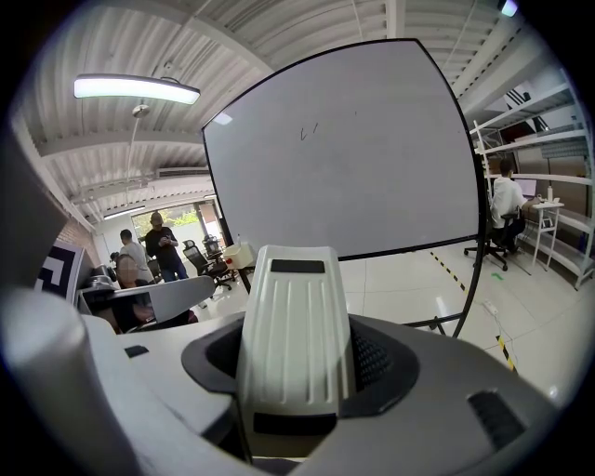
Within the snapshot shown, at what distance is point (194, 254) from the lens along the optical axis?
2.731 meters

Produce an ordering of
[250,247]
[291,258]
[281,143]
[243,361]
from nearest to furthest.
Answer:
[243,361] < [291,258] < [281,143] < [250,247]

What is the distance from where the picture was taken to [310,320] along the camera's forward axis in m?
0.077

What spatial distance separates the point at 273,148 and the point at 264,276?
59.1 centimetres

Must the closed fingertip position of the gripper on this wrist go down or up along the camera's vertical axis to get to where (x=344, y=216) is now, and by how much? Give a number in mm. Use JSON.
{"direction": "up", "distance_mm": 135}

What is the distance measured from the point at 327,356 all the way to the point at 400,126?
614mm

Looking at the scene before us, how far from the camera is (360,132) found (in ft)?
1.294

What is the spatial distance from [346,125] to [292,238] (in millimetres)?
492

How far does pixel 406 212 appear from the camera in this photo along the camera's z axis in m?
0.417

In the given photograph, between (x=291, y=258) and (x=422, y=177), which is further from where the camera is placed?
(x=422, y=177)

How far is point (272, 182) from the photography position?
56.8 centimetres

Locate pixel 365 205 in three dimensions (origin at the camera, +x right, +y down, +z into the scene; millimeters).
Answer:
(238, -115, 464)

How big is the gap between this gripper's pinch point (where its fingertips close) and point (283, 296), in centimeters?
2.7

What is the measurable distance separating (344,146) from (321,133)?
10.0 cm

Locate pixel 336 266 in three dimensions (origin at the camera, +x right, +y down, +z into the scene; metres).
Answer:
(0.027, 0.020, 0.099)

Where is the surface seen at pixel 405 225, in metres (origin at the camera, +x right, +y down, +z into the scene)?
(0.382, -0.046, 0.430)

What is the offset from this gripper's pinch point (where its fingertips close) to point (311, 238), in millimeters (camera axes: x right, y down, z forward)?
(62, -52, 471)

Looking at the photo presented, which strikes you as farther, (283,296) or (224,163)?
(224,163)

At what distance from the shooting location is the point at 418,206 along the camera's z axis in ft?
1.295

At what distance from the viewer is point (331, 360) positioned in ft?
0.204

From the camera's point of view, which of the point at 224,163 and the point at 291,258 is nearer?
the point at 291,258

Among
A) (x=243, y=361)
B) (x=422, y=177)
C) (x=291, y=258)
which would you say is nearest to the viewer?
(x=243, y=361)

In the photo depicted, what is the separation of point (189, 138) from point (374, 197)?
11.977 ft

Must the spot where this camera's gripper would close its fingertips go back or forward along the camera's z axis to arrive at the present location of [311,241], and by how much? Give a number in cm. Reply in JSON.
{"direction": "forward", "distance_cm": 47.5}

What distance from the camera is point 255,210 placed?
642 millimetres

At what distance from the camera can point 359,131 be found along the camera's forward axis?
15.53 inches

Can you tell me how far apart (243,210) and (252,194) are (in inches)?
3.97
